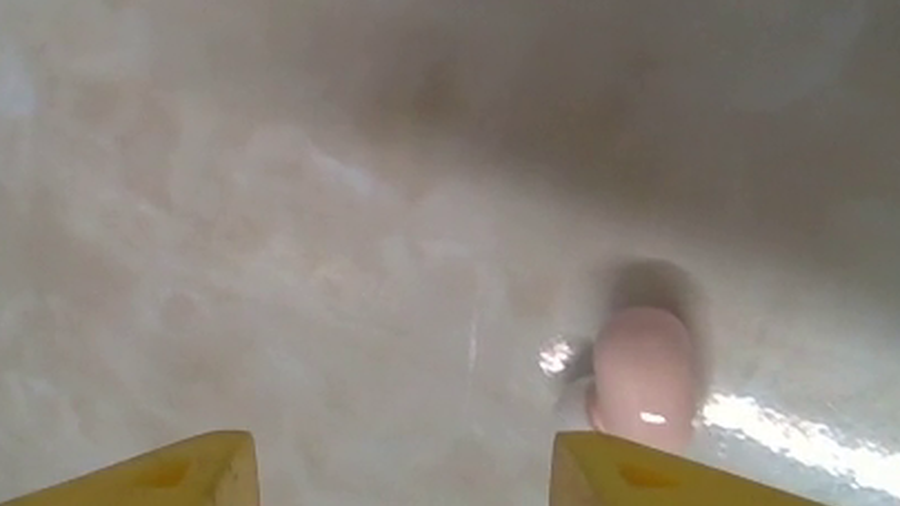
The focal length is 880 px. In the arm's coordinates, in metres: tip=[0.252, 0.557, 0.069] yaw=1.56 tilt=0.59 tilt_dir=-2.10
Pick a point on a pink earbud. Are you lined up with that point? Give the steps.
Pink earbud: pixel (647, 369)
Spot straight below the gripper: (575, 310)
Offset right in the image ≈ 0.013 m
Offset up in the image ≈ -0.005 m
Image right, in the arm's axes = (cos(yaw), sin(yaw)) = (cos(1.56), sin(1.56)) = (0.011, 1.000)
Image up, in the arm's axes = (-sin(yaw), cos(yaw)) = (-1.000, 0.011)
Move = offset right · image right + offset up · image up = 0.013 · (0.011, 1.000) + (-0.005) · (-1.000, 0.011) = (0.005, 0.013) m
New position = tip + move = (0.252, 0.557) + (0.005, 0.013) = (0.257, 0.570) m
Length of the move = √(0.005² + 0.013²) = 0.014 m
Lined up (within 0.02 m)? 0.014 < 0.02, so yes
